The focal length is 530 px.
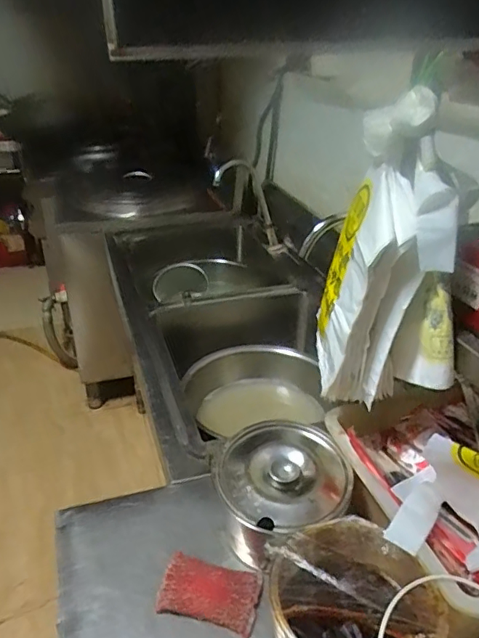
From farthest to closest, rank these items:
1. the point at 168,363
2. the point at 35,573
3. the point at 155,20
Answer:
the point at 35,573, the point at 168,363, the point at 155,20

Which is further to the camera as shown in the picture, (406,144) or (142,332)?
(142,332)

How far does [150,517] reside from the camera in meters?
0.750

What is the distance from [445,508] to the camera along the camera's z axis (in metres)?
0.644

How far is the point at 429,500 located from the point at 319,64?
1.202 m

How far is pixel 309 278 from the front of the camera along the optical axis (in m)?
1.342

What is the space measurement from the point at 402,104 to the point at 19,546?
158.9cm

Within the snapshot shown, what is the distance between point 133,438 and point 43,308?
0.831m

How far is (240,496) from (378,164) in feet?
1.450

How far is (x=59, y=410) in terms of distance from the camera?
7.026 feet

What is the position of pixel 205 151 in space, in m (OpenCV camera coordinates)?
(-0.137, -0.670, 2.123)

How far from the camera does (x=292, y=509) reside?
2.159 feet

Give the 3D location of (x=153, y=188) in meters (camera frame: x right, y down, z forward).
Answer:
(-0.349, -0.527, 2.137)

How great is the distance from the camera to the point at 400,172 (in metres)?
0.610

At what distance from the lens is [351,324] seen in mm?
644

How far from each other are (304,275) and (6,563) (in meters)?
1.192

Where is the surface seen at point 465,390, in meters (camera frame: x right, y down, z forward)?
(0.332, 0.106, 0.789)

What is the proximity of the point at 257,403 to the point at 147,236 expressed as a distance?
77.1 cm

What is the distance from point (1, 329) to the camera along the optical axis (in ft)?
8.881

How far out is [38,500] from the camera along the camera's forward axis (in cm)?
174.9

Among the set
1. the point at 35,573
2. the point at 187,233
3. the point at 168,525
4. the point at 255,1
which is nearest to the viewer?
the point at 255,1

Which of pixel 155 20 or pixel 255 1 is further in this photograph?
pixel 255 1

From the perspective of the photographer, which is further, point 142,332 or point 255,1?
point 142,332
